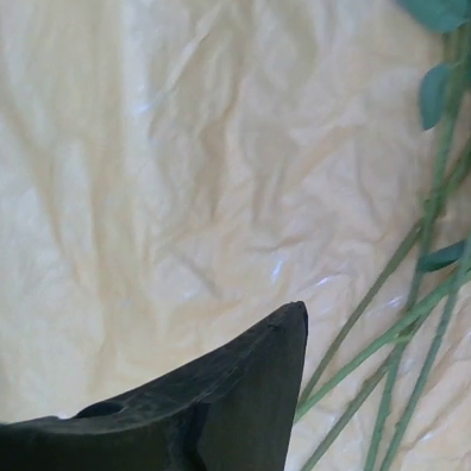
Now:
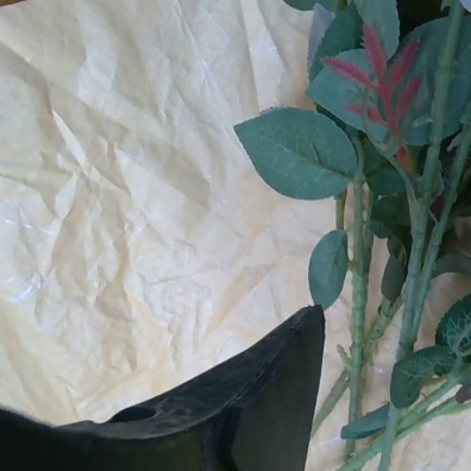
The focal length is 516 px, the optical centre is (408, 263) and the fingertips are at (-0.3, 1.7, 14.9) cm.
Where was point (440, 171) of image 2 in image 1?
out of view
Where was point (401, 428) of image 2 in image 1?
out of view
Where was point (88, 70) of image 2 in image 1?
out of view
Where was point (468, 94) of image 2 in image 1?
out of view
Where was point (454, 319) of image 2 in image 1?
out of view
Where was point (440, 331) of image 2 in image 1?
out of view
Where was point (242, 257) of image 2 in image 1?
[333, 118]
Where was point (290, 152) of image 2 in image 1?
out of view
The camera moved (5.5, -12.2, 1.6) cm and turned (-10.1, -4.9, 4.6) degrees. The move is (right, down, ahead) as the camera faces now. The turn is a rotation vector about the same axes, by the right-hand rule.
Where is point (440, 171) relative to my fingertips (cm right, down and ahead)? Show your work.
In image 1: out of view, so can't triangulate
Estimated depth ≈ 16.6 cm
Right of the camera = (x - centre x) · depth / focal length = (440 - 408) · 16.6 / 516 = 1.0 cm
Down from the camera = (y - centre y) · depth / focal length = (171 - 263) · 16.6 / 516 = -3.0 cm
From the fingertips = (right, down, depth) - fingertips = (1.0, -3.0, 16.6) - (-0.3, 1.7, 14.9) = (1.3, -4.7, 1.7) cm
Would closing now pinch that exact spot? no
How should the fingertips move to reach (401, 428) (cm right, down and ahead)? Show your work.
In image 1: out of view, so can't triangulate
Estimated depth ≈ 23.0 cm
Right of the camera = (x - centre x) · depth / focal length = (401 - 408) · 23.0 / 516 = -0.3 cm
Down from the camera = (y - centre y) · depth / focal length = (428 - 263) · 23.0 / 516 = 7.4 cm
From the fingertips = (right, down, depth) - fingertips = (-0.3, 7.4, 23.0) - (-0.3, 1.7, 14.9) = (0.0, 5.7, 8.1) cm
Would closing now pinch that exact spot? no
